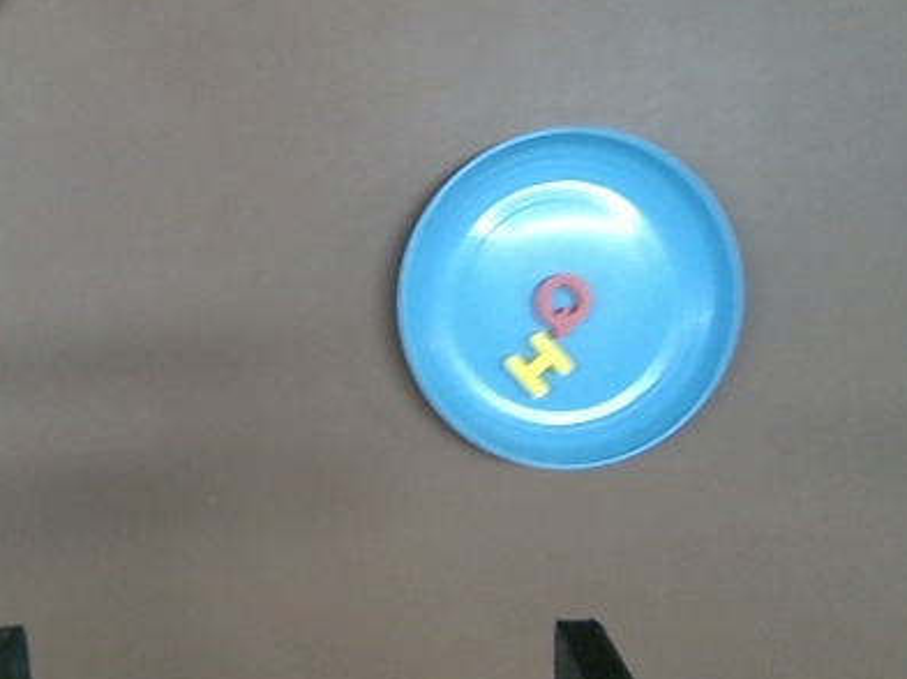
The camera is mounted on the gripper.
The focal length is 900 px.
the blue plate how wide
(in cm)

19.9 centimeters

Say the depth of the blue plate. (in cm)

52.8 centimeters

